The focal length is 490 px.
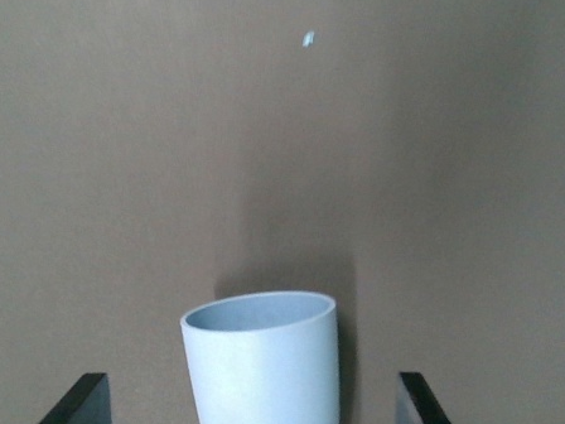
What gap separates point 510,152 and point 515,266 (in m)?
0.069

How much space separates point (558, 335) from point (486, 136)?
0.124m

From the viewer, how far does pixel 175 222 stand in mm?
289

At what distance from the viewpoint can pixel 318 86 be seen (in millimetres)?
295

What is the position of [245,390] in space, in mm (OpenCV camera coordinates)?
(-17, 81, 219)

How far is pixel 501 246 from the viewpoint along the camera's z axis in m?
0.289

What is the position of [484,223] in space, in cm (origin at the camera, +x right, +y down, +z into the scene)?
(12.0, 0.7, 29.0)

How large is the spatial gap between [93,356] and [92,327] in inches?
0.66

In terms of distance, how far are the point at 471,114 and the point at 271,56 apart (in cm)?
12.5

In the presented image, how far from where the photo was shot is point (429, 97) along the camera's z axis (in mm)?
296

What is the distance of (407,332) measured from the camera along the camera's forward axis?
285mm

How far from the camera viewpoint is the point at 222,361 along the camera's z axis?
22.1cm

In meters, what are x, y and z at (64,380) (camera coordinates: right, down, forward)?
(-0.127, 0.099, 0.281)

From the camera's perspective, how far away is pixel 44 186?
0.289 metres

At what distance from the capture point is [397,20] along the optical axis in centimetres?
29.9

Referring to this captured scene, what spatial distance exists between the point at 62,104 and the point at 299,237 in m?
0.164

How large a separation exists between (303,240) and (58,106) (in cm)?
16.8

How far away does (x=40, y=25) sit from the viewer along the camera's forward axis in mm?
296
